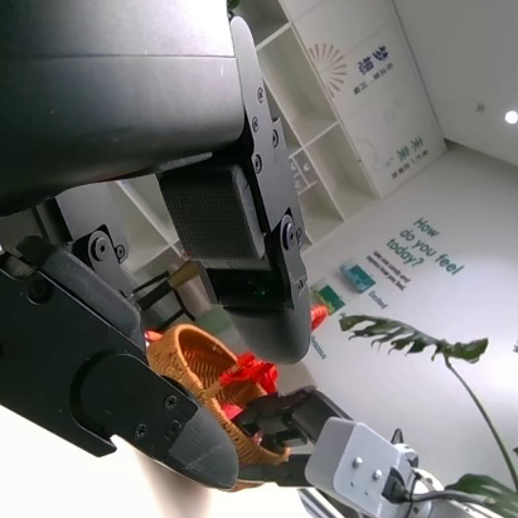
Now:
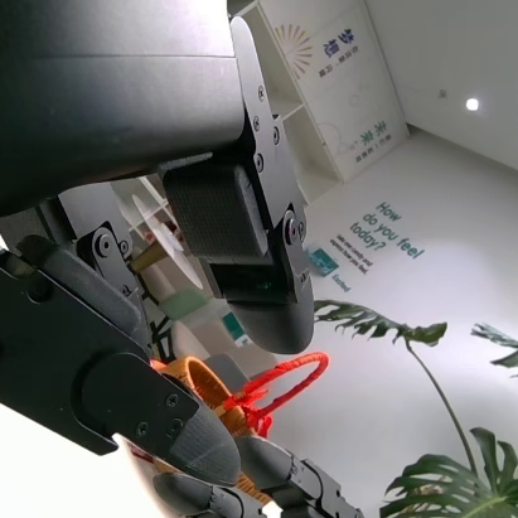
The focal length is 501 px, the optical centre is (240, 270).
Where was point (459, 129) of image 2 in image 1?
[499, 143]
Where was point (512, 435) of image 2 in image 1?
out of view
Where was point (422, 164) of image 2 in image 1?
[461, 179]
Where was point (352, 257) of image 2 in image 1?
[389, 274]
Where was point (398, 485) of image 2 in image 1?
hidden
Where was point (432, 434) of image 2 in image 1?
[473, 452]
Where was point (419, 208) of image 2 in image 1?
[457, 223]
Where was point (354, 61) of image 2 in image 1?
[389, 77]
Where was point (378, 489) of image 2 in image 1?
hidden
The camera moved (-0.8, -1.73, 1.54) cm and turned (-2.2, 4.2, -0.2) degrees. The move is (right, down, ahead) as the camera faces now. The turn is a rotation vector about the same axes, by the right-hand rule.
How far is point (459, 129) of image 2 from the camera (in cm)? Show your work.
In image 1: (499, 143)
Lens distortion: small
With the camera's turn undone = (499, 143) rotated by (2.2, -4.2, 0.2) degrees = (457, 128)
Parallax in x = 457 - 459 = -2 px, too small to triangulate
Estimated depth: about 383.6 cm
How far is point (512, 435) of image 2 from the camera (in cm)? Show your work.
In image 1: out of view, so can't triangulate
Estimated depth: about 253.3 cm
